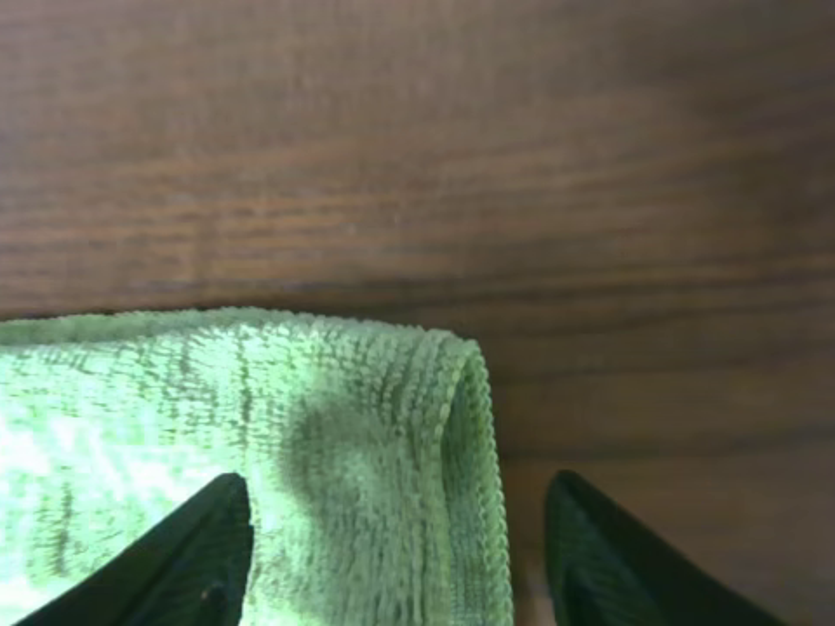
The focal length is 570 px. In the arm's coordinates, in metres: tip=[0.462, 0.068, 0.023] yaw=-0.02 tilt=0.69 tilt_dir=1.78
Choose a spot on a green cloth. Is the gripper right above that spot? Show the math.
Green cloth: pixel (37, 432)
Going straight down, the gripper lands at: (397, 512)
Gap right in the image ≈ -0.079 m
Gap up in the image ≈ 0.013 m
Image right, in the arm's axes = (cos(yaw), sin(yaw)) = (cos(-0.02), sin(-0.02)) = (1.000, -0.020)
Image up, in the arm's axes = (-sin(yaw), cos(yaw)) = (0.020, 1.000)
Move = gap right · image right + gap up · image up = -0.079 · (1.000, -0.020) + 0.013 · (0.020, 1.000) = (-0.079, 0.015) m
Target = tip + move = (0.462, 0.068) + (-0.079, 0.015) = (0.383, 0.083) m
Length of the move = √((-0.079)² + 0.015²) = 0.080 m
Lined up (within 0.02 m)? 0.080 ≥ 0.02, so no
